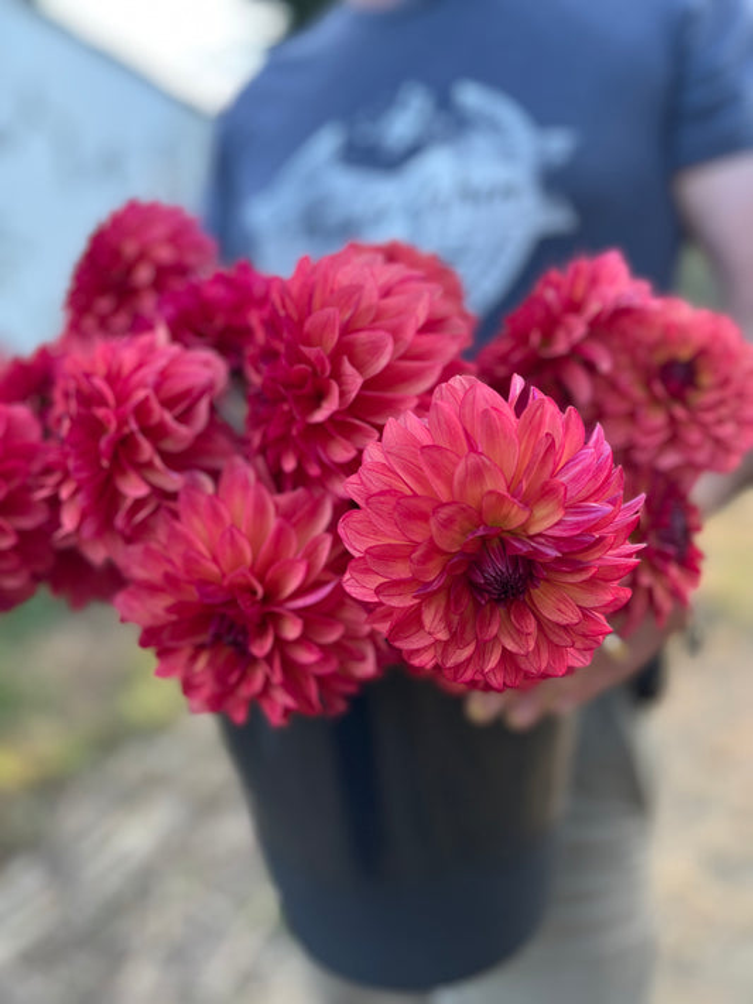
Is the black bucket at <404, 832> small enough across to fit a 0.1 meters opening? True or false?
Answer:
False
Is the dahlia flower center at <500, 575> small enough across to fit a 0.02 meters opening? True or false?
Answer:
False
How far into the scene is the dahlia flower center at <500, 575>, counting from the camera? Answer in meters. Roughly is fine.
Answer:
Estimated at 0.73 meters.
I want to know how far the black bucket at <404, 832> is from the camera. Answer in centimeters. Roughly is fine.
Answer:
114 centimeters, roughly.
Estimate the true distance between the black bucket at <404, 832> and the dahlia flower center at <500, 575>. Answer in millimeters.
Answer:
About 467 millimeters apart.
